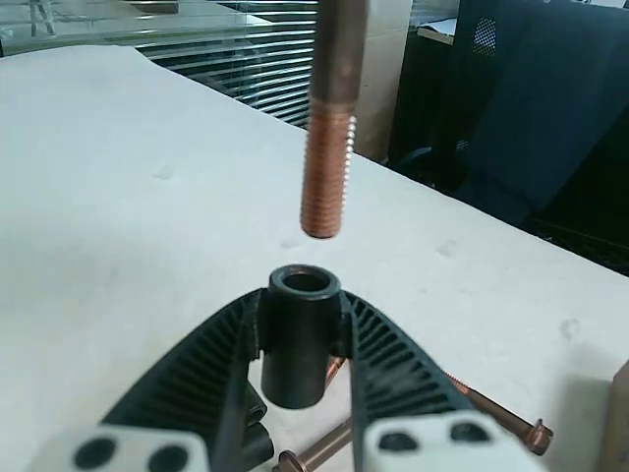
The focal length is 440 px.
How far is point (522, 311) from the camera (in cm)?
35.4
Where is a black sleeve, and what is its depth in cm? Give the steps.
Location: (300, 335)
Endpoints: (274, 404), (317, 267)
Size in the image = sqrt((317 - 274)^2 + (404 - 267)^2) = 144 px
Physical size ≈ 4.3 cm
Depth = focal length * physical size / size in the image = 440 * 4.3 / 144 = 13.1 cm
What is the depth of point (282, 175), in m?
0.464
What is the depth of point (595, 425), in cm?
27.5
